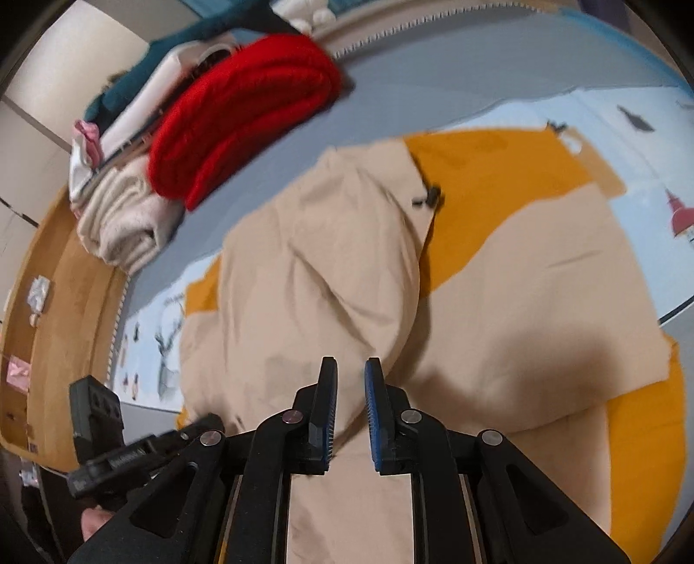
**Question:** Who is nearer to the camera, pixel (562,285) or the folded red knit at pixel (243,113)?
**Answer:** pixel (562,285)

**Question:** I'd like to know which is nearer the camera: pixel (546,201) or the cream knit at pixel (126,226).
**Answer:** pixel (546,201)

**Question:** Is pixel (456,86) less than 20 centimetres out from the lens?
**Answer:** no

